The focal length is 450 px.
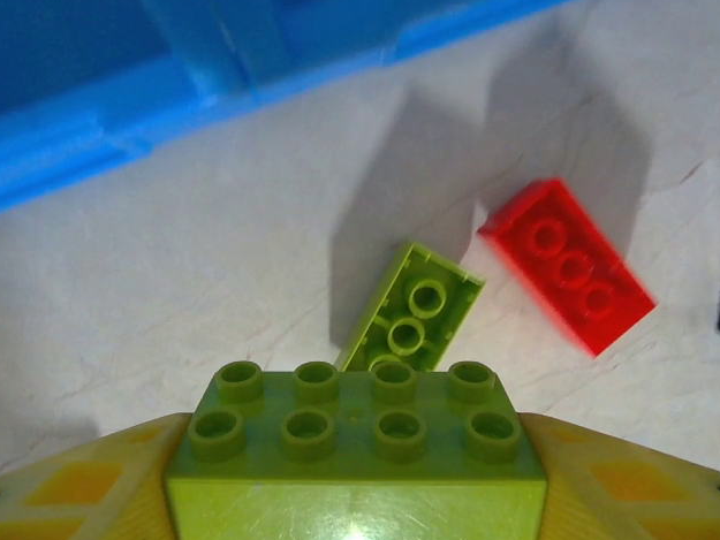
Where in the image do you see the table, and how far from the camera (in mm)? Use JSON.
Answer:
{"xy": [163, 293], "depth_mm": 181}

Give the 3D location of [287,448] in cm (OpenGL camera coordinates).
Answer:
(-1.3, -3.1, -7.8)

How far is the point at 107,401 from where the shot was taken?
186mm

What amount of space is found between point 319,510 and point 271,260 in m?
0.119

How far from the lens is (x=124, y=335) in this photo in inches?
7.18

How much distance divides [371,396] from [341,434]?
1.2 cm

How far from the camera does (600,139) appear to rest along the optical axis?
183mm

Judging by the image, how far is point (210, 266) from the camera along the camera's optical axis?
0.180 metres

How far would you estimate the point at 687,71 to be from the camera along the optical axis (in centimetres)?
18.2

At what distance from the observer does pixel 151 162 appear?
0.172m

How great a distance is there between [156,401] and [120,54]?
137 millimetres

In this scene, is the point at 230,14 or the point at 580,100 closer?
the point at 230,14

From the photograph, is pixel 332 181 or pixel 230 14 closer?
pixel 230 14

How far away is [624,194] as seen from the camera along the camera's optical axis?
0.188m

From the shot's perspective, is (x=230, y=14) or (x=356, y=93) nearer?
(x=230, y=14)

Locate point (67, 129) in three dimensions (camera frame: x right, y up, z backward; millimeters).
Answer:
(-78, 37, -117)

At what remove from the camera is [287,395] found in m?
0.094

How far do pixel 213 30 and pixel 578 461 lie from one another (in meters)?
0.115
